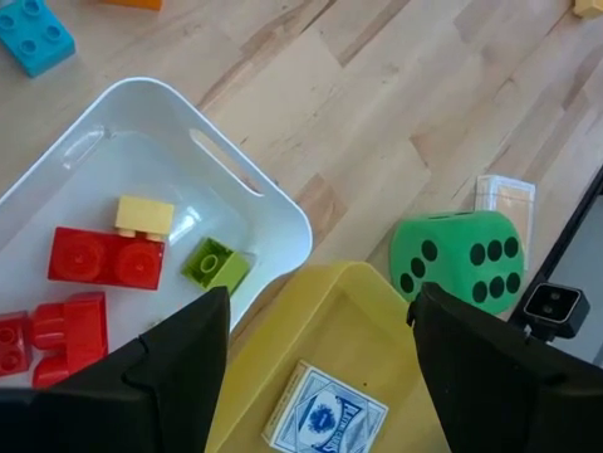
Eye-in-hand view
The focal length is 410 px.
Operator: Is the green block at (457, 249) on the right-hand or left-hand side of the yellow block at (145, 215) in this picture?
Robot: right
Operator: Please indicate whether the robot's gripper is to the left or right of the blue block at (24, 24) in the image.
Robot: right
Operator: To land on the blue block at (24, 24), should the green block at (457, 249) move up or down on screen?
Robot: up
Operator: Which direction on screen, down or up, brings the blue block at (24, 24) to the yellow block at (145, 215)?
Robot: down
